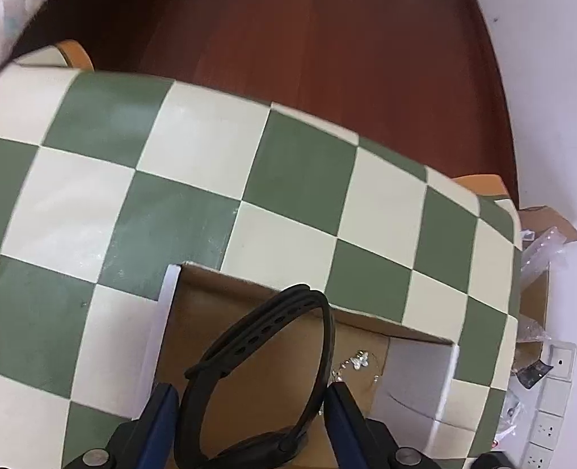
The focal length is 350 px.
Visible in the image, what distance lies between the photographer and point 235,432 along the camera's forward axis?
0.21 meters

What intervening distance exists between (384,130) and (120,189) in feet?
2.63

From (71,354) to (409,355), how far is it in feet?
0.77

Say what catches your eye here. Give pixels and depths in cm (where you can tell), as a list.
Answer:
- open cardboard box [162, 345]
- green-and-cream checkered table [66, 197]: 19.5 cm
- black watch [241, 467]: 8.9 cm

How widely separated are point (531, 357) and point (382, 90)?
810 mm

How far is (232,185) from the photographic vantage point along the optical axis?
0.23m

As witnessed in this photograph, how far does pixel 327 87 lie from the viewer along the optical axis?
83.5 centimetres

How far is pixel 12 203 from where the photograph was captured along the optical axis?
0.591ft

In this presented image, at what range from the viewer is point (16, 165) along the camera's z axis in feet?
0.61

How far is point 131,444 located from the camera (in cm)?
6.6

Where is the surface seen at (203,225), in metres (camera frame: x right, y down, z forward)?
(-0.055, -0.007, 0.224)

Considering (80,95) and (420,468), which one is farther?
(80,95)

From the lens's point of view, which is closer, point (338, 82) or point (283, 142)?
point (283, 142)

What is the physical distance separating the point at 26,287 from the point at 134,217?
0.285ft

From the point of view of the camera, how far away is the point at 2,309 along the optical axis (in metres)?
0.17

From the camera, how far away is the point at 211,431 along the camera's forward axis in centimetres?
20.0

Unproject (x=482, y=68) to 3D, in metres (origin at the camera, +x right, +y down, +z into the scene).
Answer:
(0.793, -0.708, 1.146)

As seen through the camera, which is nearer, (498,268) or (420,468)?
(420,468)
